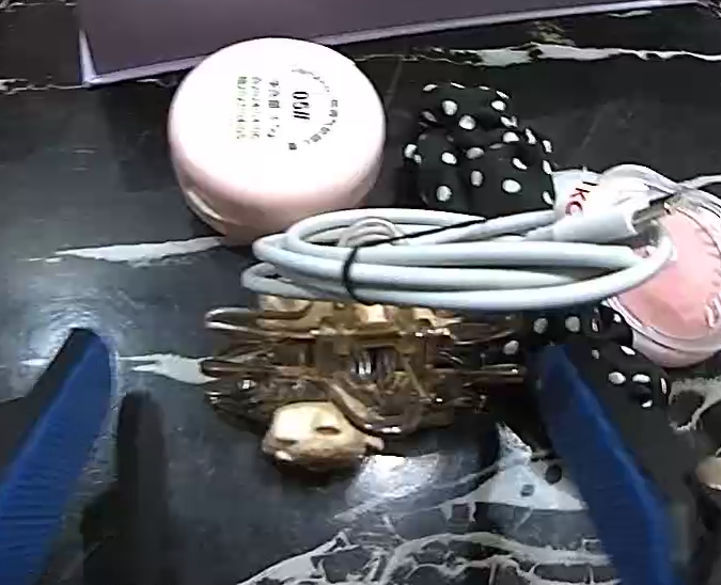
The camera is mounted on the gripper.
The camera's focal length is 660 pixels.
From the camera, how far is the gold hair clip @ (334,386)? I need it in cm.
around 11.2 centimetres
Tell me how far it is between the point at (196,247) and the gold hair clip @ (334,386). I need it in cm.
around 5.5 centimetres
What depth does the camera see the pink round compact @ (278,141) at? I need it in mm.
around 135 millimetres
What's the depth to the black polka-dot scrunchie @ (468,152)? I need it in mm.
around 138 millimetres
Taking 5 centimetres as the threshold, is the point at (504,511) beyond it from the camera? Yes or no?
yes
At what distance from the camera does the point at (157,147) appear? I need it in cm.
around 15.6 centimetres
